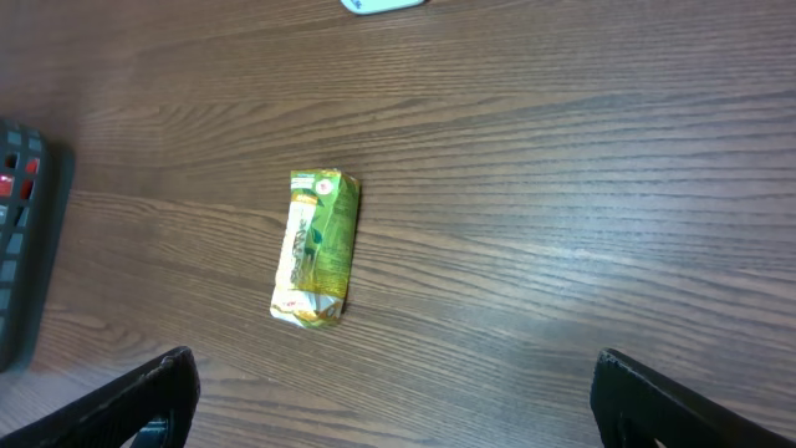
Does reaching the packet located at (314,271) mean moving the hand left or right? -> Left.
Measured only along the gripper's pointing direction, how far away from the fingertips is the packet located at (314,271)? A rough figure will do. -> 22 cm.
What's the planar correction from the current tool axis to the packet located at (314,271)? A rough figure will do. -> 7 cm to the left, 11 cm down.
